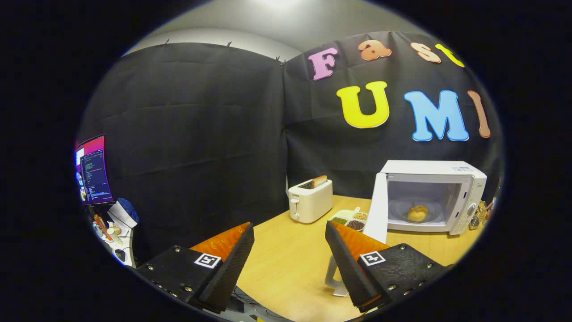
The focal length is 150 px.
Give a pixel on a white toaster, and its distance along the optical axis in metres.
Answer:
(310, 200), 0.524 metres

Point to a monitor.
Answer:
(93, 170)

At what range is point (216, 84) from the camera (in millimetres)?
673

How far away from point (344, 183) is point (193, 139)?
0.912 metres

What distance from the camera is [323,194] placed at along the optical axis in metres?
0.585

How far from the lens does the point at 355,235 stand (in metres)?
0.109

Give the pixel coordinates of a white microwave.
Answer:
[435,194]

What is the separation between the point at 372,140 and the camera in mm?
694

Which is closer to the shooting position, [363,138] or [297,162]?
[363,138]

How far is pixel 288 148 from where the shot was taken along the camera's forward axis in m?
1.103

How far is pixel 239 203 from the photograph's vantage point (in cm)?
84.6

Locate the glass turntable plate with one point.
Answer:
(413, 210)

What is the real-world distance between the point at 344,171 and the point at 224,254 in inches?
33.26

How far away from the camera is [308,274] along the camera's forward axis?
27.7 cm

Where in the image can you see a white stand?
[331, 282]

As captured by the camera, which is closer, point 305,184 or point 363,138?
point 305,184

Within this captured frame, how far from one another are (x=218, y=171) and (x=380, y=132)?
36.19 inches

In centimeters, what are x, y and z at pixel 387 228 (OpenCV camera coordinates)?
(33.7, 24.5, 38.0)

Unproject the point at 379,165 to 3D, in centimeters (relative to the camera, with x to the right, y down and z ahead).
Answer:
(48.0, -0.7, 68.9)

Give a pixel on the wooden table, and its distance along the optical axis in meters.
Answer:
[290, 259], 0.350 meters

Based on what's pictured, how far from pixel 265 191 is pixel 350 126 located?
0.721 m

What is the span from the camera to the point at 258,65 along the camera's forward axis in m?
0.843

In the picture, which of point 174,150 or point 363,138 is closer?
point 174,150
